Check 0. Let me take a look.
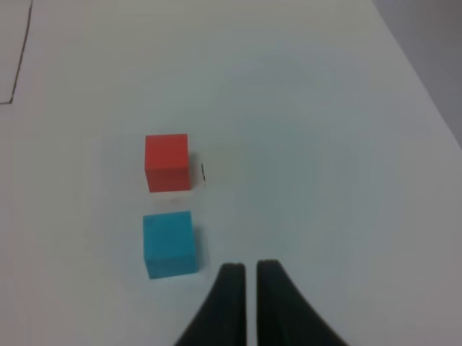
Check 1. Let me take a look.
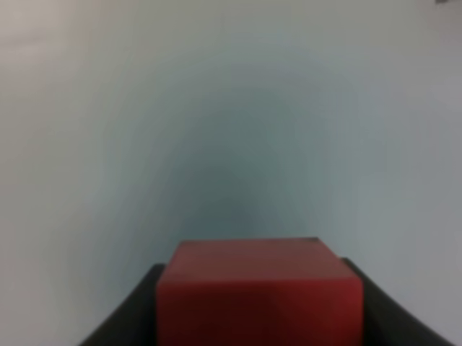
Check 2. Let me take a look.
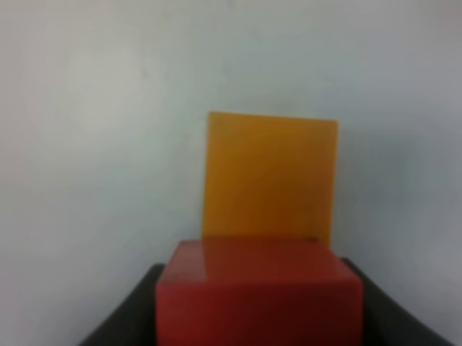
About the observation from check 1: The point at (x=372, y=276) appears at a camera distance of 31.3 centimetres.
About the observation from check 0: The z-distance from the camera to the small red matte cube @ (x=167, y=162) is 39.1 centimetres.
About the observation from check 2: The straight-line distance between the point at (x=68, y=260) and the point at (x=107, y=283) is 1.6 centimetres.
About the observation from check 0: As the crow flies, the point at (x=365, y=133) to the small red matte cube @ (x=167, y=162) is 21.9 centimetres.
